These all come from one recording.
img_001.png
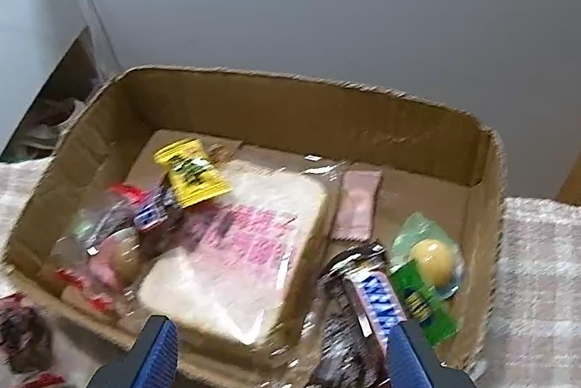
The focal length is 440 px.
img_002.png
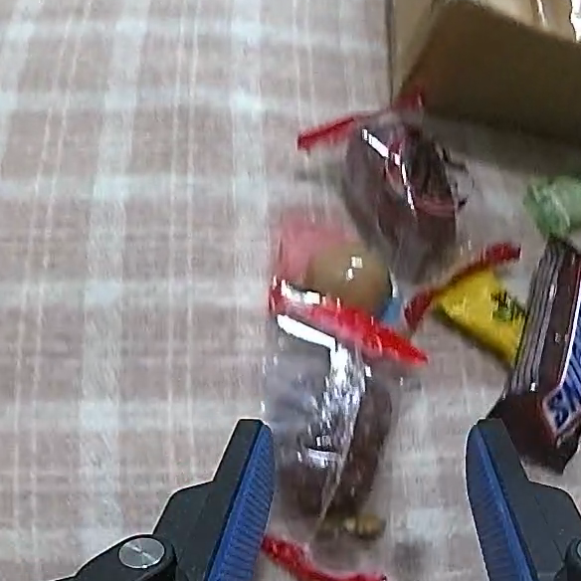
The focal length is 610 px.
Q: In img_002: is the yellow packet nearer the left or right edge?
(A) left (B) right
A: (B) right
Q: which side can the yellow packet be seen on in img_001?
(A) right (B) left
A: (B) left
